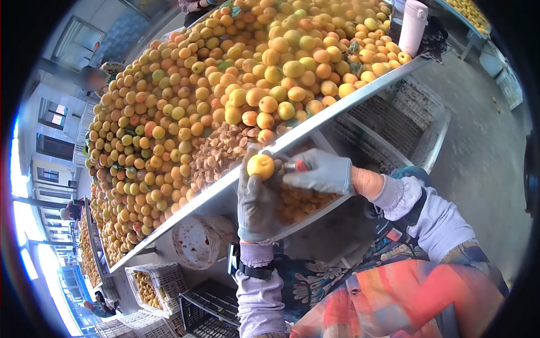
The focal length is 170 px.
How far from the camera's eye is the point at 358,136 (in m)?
0.599

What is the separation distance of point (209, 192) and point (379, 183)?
0.372m

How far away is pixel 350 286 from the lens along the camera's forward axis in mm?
245

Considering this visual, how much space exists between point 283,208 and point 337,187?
0.522 meters

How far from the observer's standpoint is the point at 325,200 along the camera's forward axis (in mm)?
646

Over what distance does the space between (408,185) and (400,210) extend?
0.145ft

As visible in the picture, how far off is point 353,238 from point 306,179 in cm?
60.7

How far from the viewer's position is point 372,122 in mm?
710

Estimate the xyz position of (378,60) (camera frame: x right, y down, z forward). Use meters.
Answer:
(0.282, -0.311, 0.329)

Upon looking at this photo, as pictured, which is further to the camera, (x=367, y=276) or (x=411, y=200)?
(x=367, y=276)

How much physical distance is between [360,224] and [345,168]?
583 mm

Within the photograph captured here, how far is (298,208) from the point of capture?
703 mm

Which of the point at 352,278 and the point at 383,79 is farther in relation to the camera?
the point at 383,79

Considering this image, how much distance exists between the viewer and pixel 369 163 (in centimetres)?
72.0

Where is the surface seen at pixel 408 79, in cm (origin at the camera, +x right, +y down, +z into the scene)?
(53.9, -38.4, 46.2)

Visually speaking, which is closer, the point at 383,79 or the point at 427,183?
the point at 427,183

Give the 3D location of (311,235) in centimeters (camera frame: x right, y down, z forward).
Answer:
(17.3, 28.9, 77.4)

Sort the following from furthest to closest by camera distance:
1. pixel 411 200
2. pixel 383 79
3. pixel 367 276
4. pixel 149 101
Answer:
1. pixel 149 101
2. pixel 383 79
3. pixel 367 276
4. pixel 411 200

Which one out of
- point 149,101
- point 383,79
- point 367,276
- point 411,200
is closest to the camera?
point 411,200

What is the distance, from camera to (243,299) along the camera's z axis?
27.9cm

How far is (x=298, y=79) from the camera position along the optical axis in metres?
0.374

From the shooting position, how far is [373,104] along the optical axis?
716 millimetres

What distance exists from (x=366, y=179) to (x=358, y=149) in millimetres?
557
